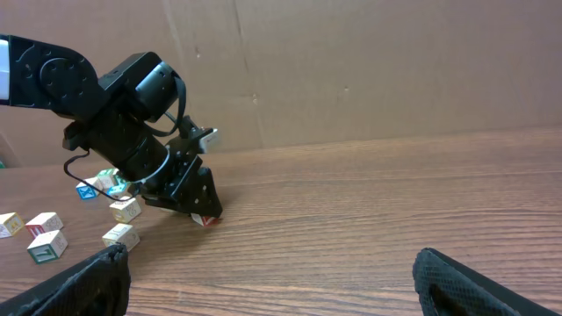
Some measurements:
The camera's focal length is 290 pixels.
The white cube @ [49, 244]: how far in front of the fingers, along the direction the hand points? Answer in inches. The white cube @ [49, 244]: 9.2 inches.
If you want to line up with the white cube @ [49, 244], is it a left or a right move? Left, no doubt.
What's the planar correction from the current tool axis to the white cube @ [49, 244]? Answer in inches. Move 12.7 inches left and 8.1 inches down.
